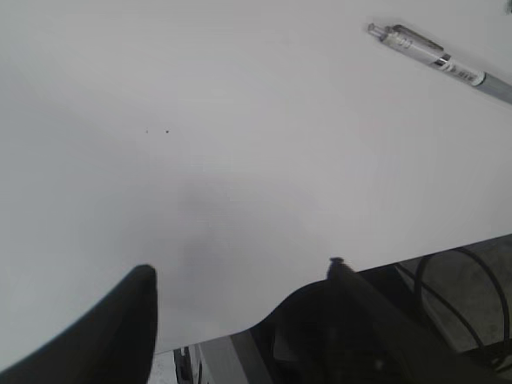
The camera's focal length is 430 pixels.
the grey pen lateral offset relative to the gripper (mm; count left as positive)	-110
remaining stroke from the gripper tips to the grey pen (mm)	212
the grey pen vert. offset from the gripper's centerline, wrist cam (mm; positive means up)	59
